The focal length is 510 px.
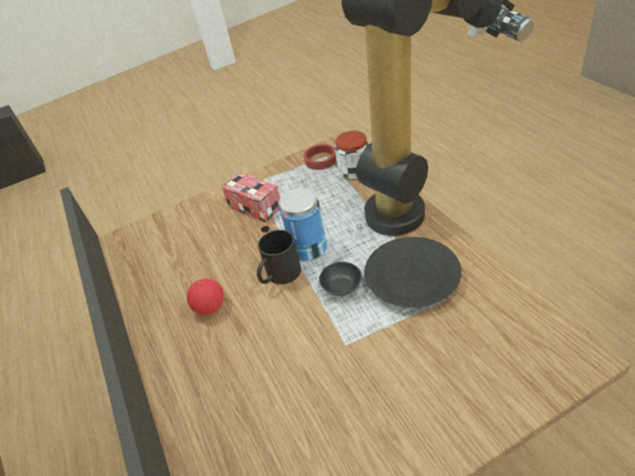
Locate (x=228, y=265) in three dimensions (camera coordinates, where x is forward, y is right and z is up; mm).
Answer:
(1183, -207, -64)

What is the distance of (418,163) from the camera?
3.540 ft

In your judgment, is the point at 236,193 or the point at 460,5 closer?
the point at 460,5

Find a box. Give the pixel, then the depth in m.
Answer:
(252, 197), 1.239 m

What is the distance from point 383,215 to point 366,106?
1.807m

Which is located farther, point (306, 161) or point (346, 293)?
point (306, 161)

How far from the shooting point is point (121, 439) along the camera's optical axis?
0.724 m

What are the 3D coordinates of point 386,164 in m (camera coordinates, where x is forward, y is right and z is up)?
(1.069, 0.147, 0.155)

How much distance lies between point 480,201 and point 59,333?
1772 millimetres

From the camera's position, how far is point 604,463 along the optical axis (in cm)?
132.5

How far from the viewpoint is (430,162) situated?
93.69 inches

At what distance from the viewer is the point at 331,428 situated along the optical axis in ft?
2.812

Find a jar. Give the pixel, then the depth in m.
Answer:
[349,151], 1.290 m

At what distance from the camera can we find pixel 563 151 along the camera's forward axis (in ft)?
7.499

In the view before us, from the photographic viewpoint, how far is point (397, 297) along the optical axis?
1.029 m

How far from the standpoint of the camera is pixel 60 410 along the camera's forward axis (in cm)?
169.5

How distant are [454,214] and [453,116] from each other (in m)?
0.775

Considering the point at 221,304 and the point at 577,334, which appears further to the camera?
the point at 221,304

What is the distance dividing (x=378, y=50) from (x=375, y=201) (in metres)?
0.395
